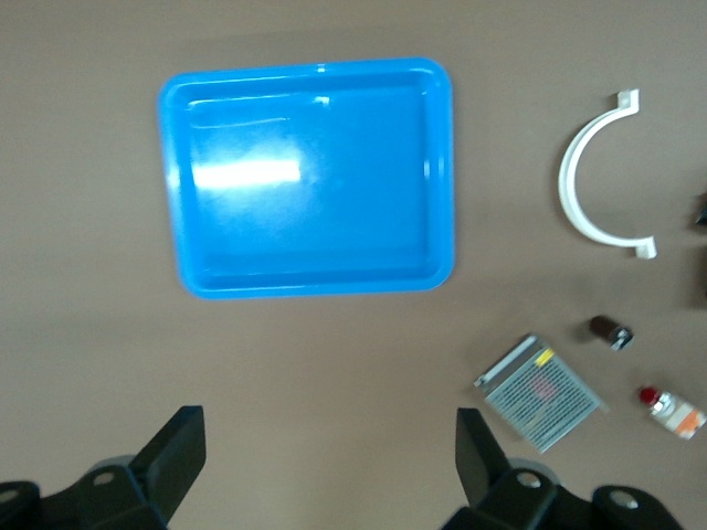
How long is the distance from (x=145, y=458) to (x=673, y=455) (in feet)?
2.333

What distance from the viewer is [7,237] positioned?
1.791 ft

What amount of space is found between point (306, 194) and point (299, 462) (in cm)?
37.0

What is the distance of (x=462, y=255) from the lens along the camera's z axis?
1.770ft

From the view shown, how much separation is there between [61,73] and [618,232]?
704mm

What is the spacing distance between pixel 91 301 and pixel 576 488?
0.713 m

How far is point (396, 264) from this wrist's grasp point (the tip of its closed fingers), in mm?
388

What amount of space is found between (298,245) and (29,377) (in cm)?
41.8

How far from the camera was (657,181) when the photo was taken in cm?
51.6

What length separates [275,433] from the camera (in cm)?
59.1

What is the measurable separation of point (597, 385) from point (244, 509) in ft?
1.717

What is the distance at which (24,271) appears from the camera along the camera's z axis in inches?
21.80

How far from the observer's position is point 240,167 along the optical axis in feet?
1.715

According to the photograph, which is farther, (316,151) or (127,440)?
(127,440)

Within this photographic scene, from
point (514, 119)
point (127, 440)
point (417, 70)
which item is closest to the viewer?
point (417, 70)

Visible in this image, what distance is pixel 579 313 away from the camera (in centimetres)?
55.0

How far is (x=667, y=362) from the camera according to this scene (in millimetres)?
561

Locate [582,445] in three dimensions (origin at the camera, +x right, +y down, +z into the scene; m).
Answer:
(0.312, 0.243, 0.586)

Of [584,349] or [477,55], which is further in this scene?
[584,349]

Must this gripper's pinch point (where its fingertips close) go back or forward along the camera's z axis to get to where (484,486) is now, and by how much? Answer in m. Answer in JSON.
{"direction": "back", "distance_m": 0.048}

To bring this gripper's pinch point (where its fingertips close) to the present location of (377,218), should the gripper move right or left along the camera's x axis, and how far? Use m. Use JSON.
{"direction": "right", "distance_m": 0.035}

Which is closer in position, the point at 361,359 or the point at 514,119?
the point at 514,119

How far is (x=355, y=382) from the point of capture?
1.885 ft

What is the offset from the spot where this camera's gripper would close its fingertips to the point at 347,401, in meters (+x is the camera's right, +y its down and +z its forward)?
(-0.003, 0.116, 0.416)

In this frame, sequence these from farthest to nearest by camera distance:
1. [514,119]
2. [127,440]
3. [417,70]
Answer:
[127,440] → [514,119] → [417,70]

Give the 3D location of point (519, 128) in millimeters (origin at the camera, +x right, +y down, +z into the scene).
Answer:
(194, -169, 509)

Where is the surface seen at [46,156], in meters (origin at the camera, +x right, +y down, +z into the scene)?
(-0.384, -0.141, 0.526)
